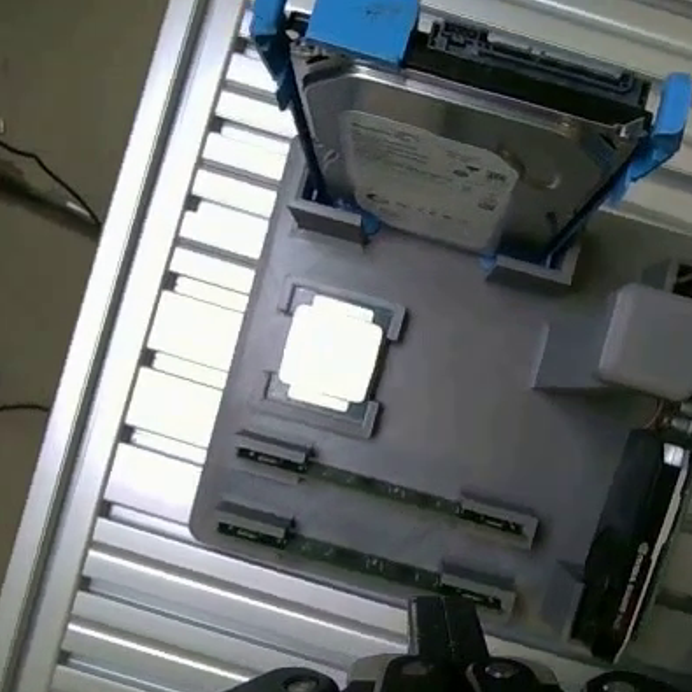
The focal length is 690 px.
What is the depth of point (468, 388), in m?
0.332
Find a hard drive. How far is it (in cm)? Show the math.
Location: (480, 142)
Endpoints: (270, 67), (624, 188)
Size in the image = √((624 − 270)² + (188 − 67)²) = 374 px
Real size ≈ 11.2 cm
Distance from the camera = focal length × real size / size in the image = 690 × 11.2 / 374 = 20.7 cm
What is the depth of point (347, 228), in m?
0.303
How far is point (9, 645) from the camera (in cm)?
34.7
